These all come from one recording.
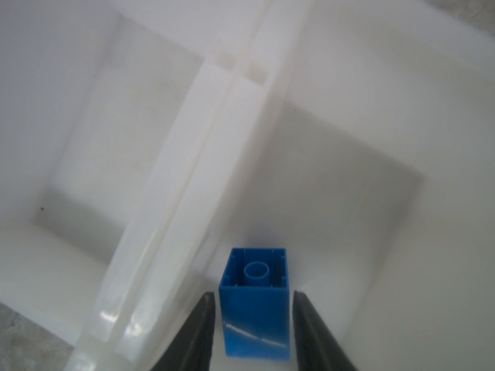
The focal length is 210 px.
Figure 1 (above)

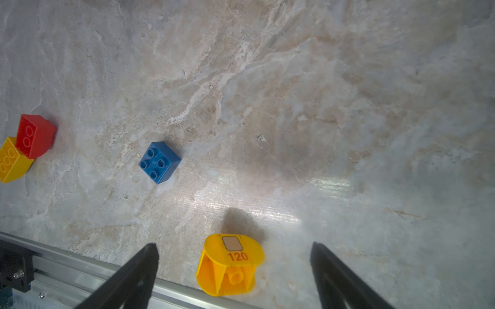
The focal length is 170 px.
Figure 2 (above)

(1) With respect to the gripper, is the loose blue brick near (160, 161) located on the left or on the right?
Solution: left
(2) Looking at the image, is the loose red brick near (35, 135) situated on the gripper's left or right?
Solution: left
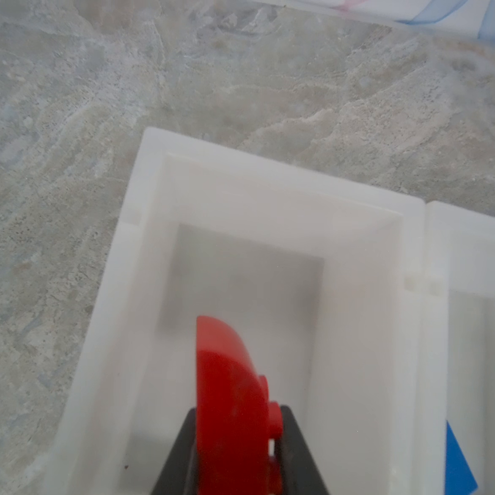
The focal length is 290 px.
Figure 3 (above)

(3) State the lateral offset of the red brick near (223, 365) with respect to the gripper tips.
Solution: 3 millimeters left
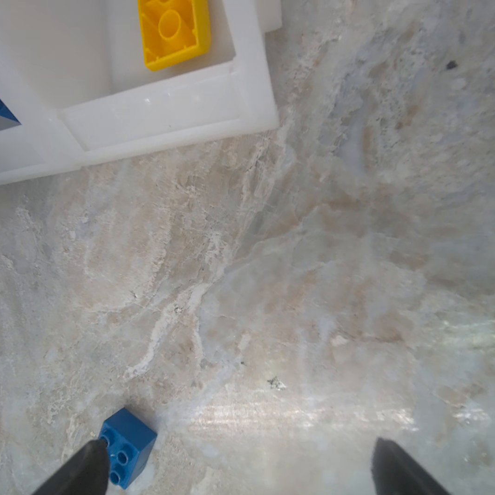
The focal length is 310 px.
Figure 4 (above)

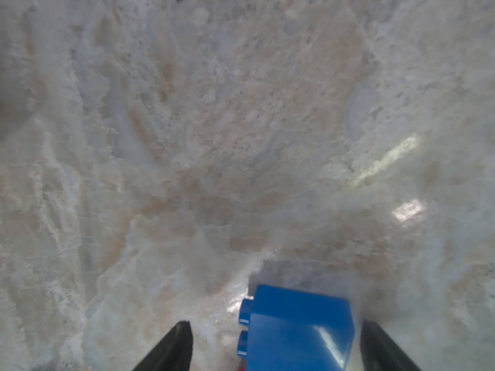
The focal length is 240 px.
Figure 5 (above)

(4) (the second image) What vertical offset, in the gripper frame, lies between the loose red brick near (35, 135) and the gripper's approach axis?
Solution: 7 millimeters up
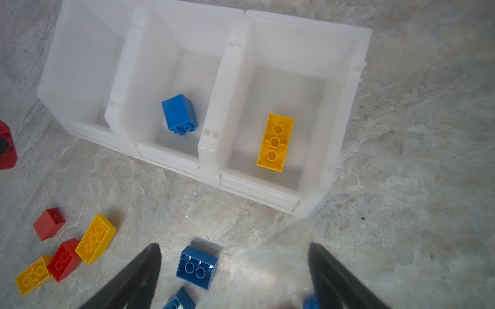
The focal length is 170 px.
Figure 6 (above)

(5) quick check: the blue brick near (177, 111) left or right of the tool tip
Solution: left
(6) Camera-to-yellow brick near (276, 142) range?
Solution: 220 millimeters
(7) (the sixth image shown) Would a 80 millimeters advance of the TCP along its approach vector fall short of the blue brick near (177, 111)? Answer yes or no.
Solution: yes
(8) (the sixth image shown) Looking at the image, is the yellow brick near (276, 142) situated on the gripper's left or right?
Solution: right
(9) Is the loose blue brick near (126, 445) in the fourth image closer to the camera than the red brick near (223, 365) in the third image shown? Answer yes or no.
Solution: no
